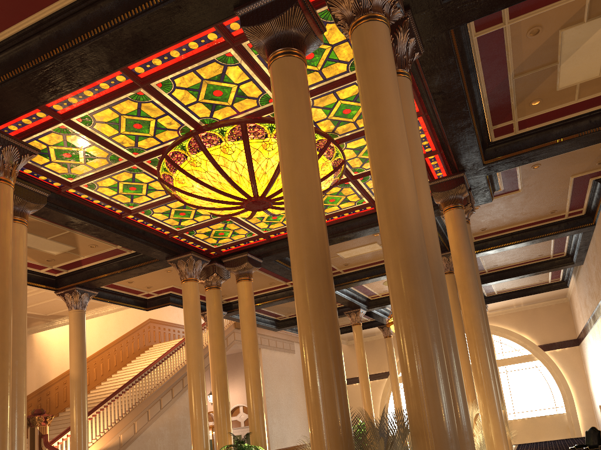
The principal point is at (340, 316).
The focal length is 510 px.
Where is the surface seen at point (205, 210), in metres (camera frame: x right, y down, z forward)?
(-2.32, -1.80, 8.66)

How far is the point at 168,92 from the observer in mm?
6191

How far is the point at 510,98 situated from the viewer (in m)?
7.34

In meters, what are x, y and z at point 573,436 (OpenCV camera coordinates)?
(10.37, 5.37, 22.60)

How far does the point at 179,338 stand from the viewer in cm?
2092

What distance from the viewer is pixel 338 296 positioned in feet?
52.5

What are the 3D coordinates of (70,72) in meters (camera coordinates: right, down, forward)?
(-2.83, -2.51, 5.27)

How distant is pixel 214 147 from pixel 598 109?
5.87 m

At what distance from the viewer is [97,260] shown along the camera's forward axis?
11136 mm

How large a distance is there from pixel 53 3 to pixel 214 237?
6.09m

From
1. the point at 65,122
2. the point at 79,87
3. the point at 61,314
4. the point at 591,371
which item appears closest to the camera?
the point at 79,87

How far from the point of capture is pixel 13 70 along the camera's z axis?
5221 mm

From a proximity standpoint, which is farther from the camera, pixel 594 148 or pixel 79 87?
pixel 594 148

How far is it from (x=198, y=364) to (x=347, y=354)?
17466mm

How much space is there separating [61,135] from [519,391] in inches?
860

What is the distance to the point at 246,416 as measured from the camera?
2208cm

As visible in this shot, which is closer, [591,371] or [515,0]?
[515,0]

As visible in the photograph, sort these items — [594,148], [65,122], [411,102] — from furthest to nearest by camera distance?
[594,148]
[65,122]
[411,102]

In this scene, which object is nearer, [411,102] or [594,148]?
[411,102]

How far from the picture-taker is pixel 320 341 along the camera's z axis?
4.12 m

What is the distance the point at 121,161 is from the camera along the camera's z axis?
7.49 m

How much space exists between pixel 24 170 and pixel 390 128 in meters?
5.93

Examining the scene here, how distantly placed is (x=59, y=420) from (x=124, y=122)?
1240cm
